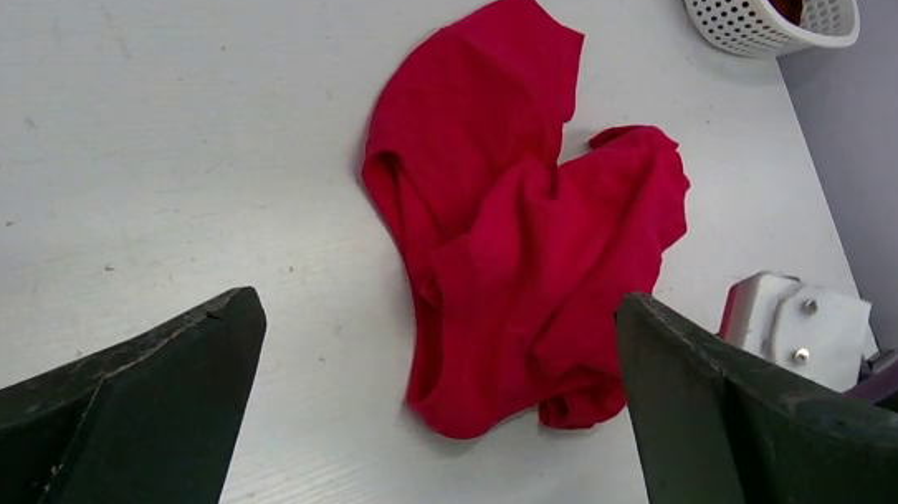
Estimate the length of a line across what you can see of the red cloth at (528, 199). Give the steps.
True size: about 32.2 cm
Edge pixels: (490, 6), (574, 427)
Apparent size = sqrt((574 - 490)^2 + (427 - 6)^2) = 429 px
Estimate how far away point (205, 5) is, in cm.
38.6
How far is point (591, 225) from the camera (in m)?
0.45
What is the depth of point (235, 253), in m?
0.36
